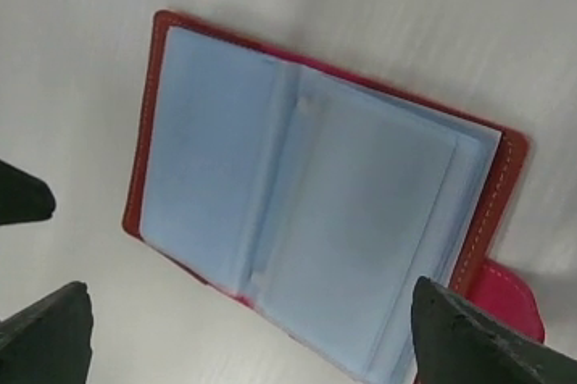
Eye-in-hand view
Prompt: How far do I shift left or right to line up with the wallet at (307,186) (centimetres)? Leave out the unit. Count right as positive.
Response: 1.8

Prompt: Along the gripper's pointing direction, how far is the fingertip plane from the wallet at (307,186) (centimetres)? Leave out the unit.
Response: 7.3

